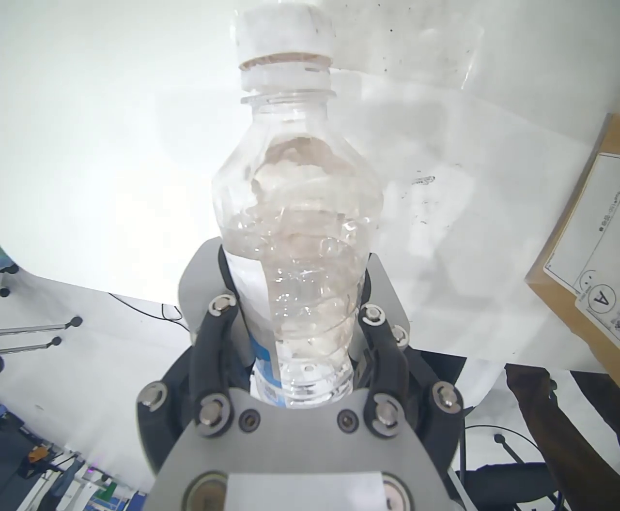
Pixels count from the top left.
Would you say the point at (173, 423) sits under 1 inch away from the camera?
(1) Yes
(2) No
(2) No
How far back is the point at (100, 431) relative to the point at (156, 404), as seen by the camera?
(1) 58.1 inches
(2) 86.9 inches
(2) 86.9 inches
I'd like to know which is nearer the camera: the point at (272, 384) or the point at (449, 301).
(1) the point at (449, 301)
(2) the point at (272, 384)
(2) the point at (272, 384)
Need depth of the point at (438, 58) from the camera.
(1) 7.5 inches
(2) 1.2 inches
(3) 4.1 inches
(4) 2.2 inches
(3) 4.1 inches
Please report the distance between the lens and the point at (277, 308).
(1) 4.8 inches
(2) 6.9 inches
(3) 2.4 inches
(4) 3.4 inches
(4) 3.4 inches
